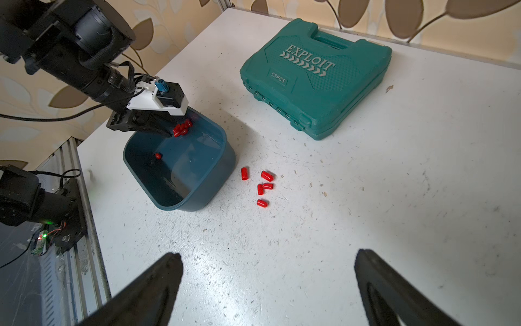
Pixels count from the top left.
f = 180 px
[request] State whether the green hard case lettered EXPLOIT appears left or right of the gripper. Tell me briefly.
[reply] Pretty sure it's right.
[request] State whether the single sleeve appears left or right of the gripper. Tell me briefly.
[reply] Pretty sure it's left.
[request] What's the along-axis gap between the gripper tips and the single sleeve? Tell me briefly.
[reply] 329 mm along the approach axis.
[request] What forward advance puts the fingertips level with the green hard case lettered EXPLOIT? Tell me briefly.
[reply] That'd be 292 mm.
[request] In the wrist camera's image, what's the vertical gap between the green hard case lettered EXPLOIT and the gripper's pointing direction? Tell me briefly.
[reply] 67 mm up relative to the gripper axis.
